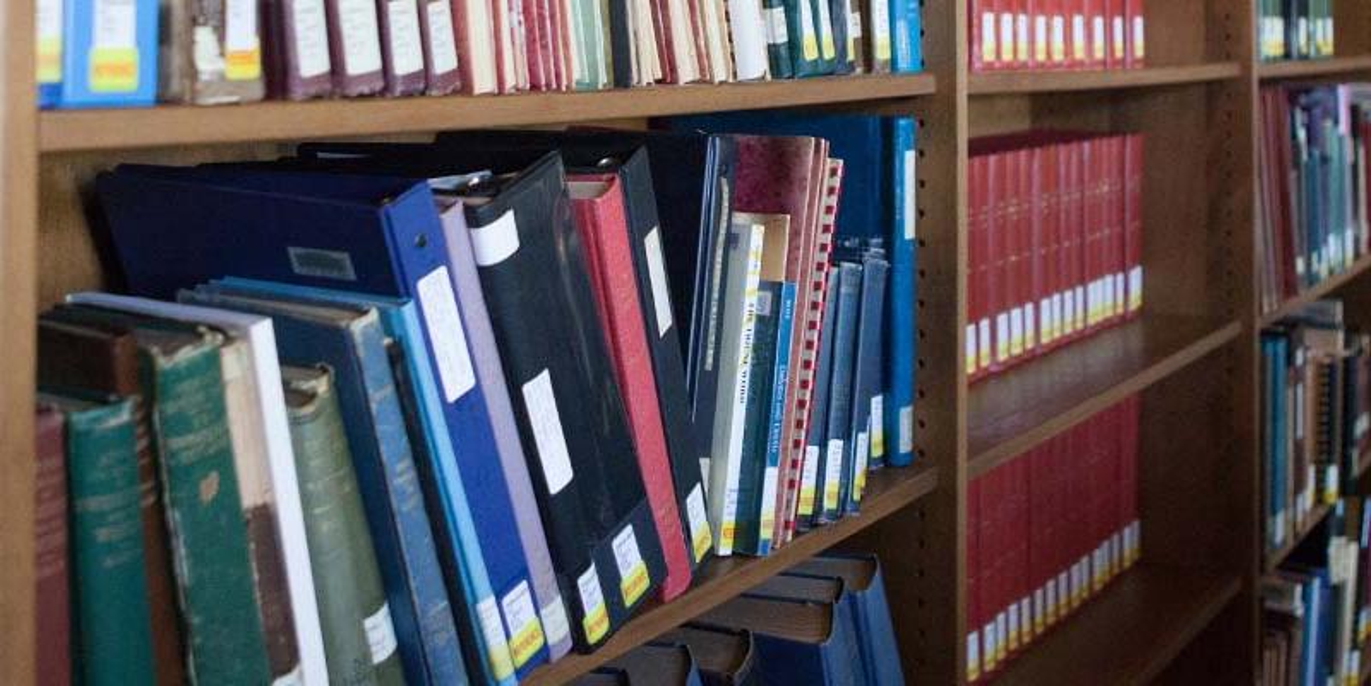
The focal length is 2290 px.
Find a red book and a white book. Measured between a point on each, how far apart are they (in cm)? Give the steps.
Red book: at (629, 357), depth: about 162.9 cm
White book: at (732, 374), depth: about 174.8 cm
Gap across the image: about 7.7 cm
Depth gap = 174.8 - 162.9 = 11.9 cm
Total distance = sqrt(gap across the image^2 + depth gap^2) = sqrt(7.7^2 + 11.9^2) = 14.2 cm
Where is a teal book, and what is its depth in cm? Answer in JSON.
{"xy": [758, 419], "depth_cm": 177.8}
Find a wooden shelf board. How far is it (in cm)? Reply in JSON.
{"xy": [443, 115], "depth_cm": 148.5}
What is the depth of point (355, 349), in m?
1.412
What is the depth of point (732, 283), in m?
1.737
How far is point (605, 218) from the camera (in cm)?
159.8
